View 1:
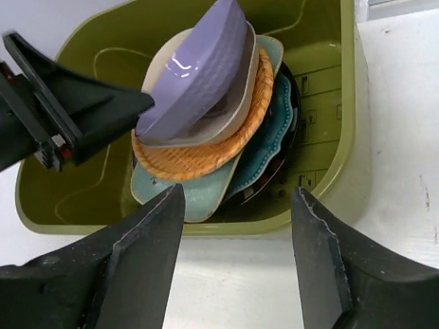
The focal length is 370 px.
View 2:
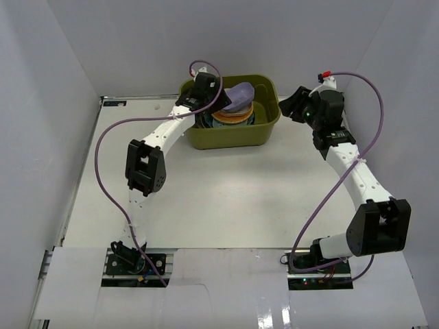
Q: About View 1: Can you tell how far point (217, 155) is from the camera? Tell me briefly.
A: Roughly 34.8 centimetres.
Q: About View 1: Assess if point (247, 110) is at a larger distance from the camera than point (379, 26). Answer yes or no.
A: No.
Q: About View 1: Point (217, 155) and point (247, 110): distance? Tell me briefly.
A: 5.0 centimetres
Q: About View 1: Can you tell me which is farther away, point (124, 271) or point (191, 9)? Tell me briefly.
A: That's point (191, 9).
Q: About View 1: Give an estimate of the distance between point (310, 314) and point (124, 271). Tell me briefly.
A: Roughly 5.4 centimetres.
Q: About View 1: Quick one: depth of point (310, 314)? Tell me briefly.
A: Its depth is about 10.4 centimetres.
